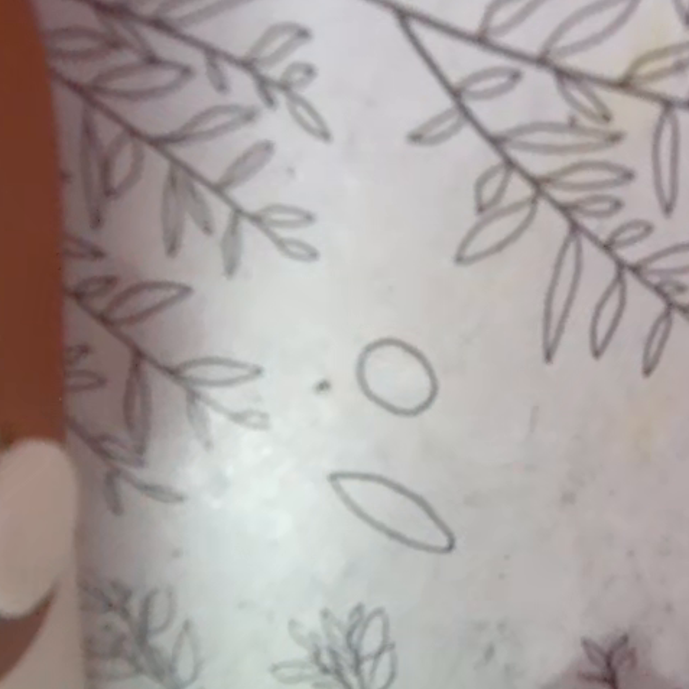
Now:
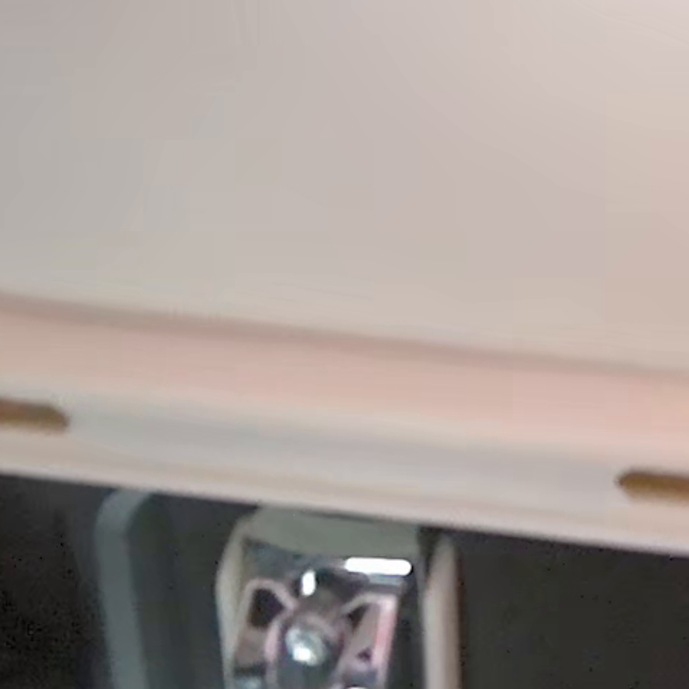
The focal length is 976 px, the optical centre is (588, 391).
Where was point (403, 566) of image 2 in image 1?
out of view
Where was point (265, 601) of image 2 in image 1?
out of view
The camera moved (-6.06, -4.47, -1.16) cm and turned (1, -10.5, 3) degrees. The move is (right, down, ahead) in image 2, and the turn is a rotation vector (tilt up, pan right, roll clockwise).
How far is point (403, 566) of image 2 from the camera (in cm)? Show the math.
Same point in image 1: out of view, so can't triangulate
Depth ≈ 7.7 cm
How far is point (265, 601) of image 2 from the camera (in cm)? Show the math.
Same point in image 1: out of view, so can't triangulate
Depth ≈ 8.0 cm
